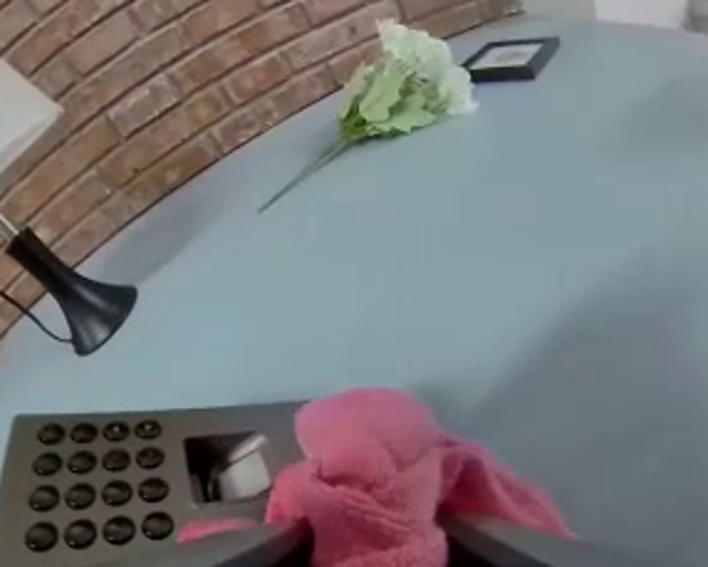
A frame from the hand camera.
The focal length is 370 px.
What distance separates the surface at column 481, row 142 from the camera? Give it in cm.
32.9cm
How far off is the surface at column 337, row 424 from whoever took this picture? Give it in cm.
10.7cm
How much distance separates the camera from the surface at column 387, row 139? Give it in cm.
40.3cm
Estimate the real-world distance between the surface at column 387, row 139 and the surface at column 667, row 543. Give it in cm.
40.8cm
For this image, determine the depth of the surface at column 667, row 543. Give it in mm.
89mm
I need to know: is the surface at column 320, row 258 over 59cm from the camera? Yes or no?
no
